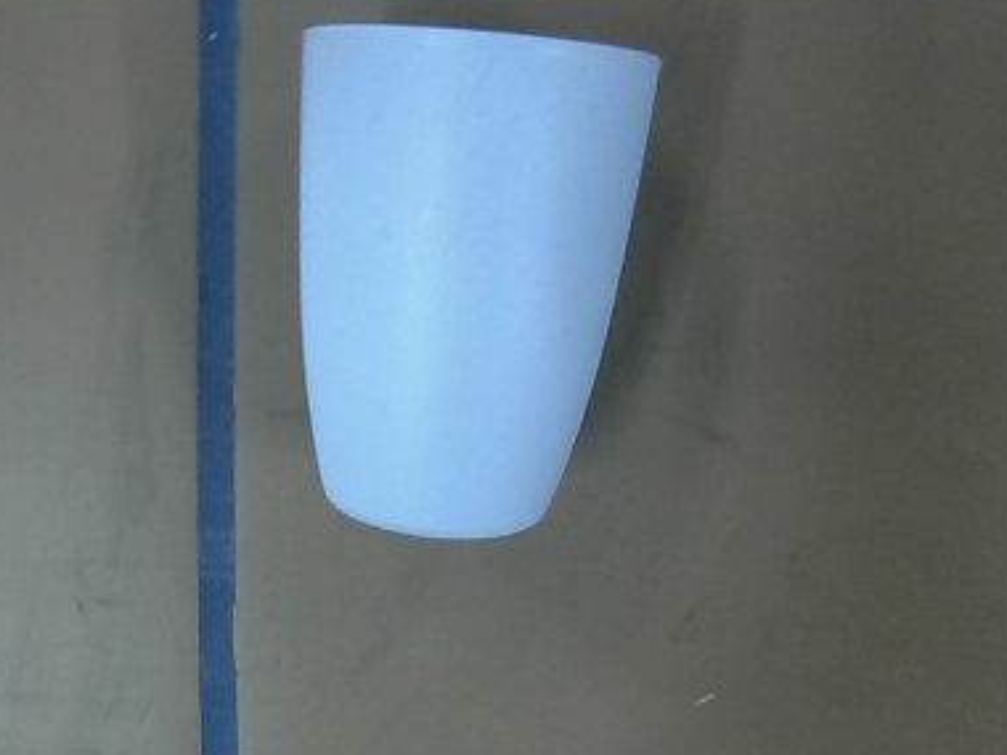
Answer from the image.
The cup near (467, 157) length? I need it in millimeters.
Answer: 106mm.
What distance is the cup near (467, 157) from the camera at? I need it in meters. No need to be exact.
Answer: 0.25m.
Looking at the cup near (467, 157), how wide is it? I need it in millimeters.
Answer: 68mm.
